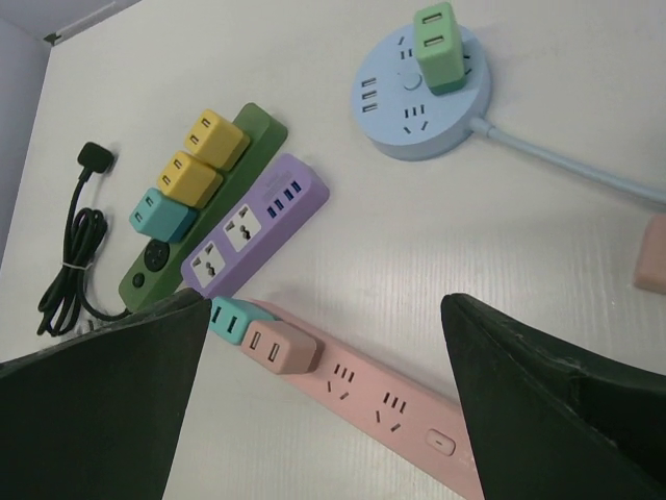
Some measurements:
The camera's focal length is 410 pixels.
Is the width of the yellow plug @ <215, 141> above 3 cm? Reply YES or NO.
YES
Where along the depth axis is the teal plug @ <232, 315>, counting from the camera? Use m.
Around 0.296 m.
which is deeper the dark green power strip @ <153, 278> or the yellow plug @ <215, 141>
The dark green power strip, by depth.
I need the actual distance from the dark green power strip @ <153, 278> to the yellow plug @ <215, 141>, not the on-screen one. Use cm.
It comes to 15.9 cm.
